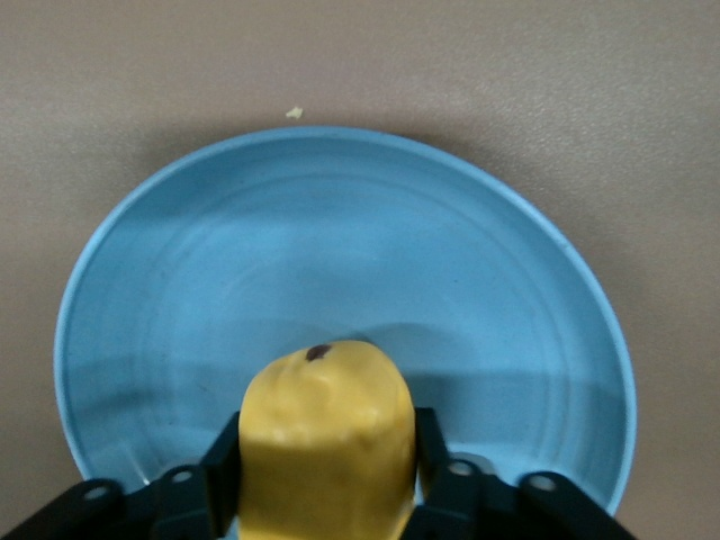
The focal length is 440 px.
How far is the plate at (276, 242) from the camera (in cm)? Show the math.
Real size: about 17.4 cm
Edge pixels: (63, 300), (618, 326)
Size in the image = sqrt((618 - 63)^2 + (326 - 300)^2) = 556 px
Distance from the camera = focal length * real size / size in the image = 440 * 17.4 / 556 = 13.8 cm
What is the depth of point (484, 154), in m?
0.136
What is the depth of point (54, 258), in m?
0.170
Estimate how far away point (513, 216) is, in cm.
12.4
